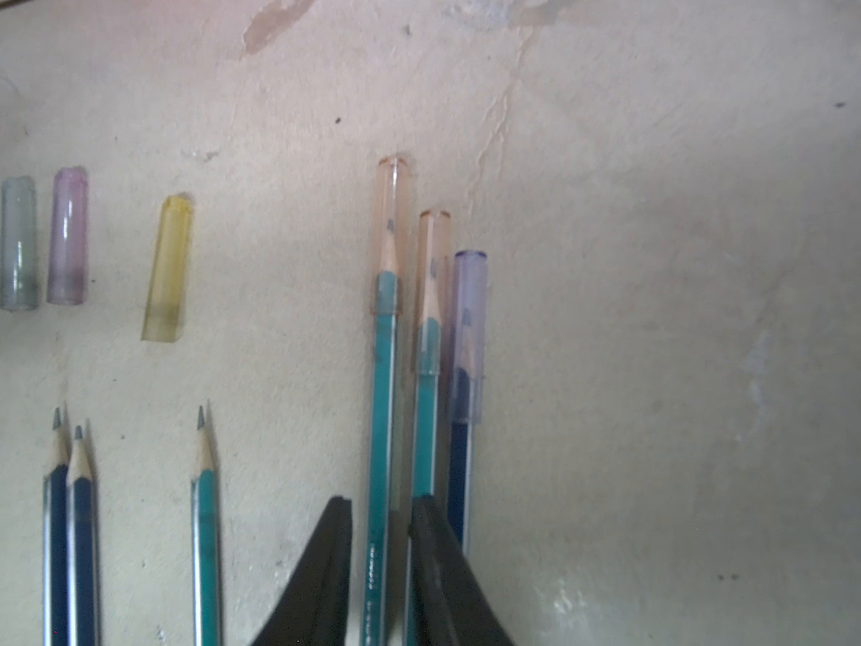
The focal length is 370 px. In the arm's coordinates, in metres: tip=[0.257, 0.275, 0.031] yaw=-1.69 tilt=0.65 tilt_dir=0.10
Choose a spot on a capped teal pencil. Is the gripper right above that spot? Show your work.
Capped teal pencil: at (382, 414)
Where the gripper would land: (392, 505)
Gap right in the picture ≈ -0.003 m
Gap up in the picture ≈ 0.025 m
Picture right, in the arm's axes = (cos(yaw), sin(yaw)) = (cos(-1.69), sin(-1.69)) = (-0.119, -0.993)
Picture up, in the arm's axes = (-sin(yaw), cos(yaw)) = (0.993, -0.119)
Move = gap right × picture right + gap up × picture up = -0.003 × (-0.119, -0.993) + 0.025 × (0.993, -0.119) = (0.025, 0.000) m
Target = tip + move = (0.257, 0.275) + (0.025, 0.000) = (0.282, 0.275) m
Length of the move = √(0.025² + 0.000²) = 0.025 m
Lined up (within 0.02 m)? 0.025 ≥ 0.02, so no
